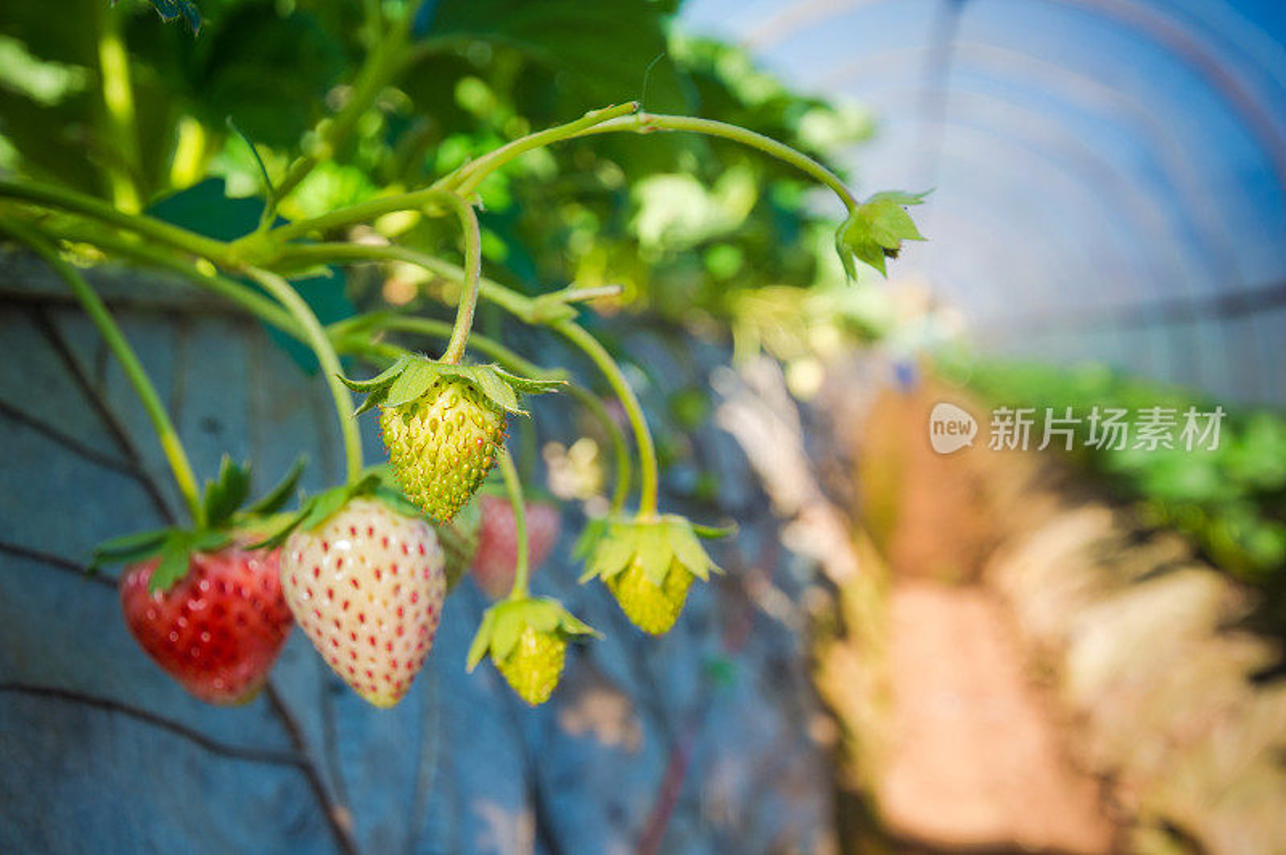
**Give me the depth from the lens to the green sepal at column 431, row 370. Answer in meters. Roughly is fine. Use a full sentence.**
Looking through the camera, the green sepal at column 431, row 370 is about 0.16 m away.

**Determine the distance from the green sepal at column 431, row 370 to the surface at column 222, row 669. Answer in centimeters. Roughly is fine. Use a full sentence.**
Measured in 3D, the distance from the green sepal at column 431, row 370 to the surface at column 222, row 669 is 10 cm.

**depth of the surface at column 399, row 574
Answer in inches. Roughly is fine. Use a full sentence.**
Measured from the camera, the surface at column 399, row 574 is 8 in away.

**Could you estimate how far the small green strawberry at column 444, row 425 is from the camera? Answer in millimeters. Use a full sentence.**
Seen from the camera, the small green strawberry at column 444, row 425 lies at a depth of 165 mm.

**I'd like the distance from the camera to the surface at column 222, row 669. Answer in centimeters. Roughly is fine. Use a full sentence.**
Seen from the camera, the surface at column 222, row 669 lies at a depth of 23 cm.

